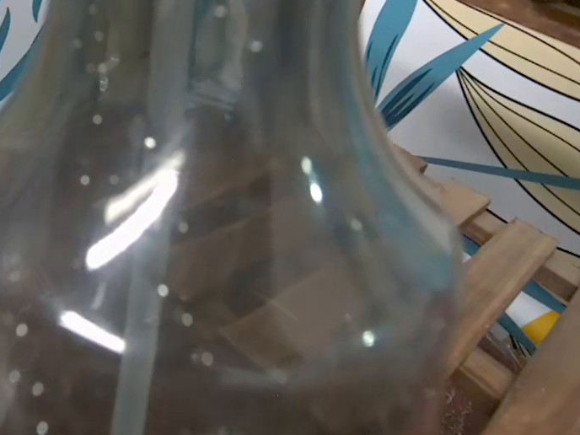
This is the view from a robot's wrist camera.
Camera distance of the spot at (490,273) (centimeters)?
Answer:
30.5 cm
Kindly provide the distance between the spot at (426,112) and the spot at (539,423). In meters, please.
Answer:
0.359 m
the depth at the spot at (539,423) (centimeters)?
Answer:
23.4 cm
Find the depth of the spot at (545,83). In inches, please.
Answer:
19.6 in
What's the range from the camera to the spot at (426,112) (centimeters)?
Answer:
55.4 cm
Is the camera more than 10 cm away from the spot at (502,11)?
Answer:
yes
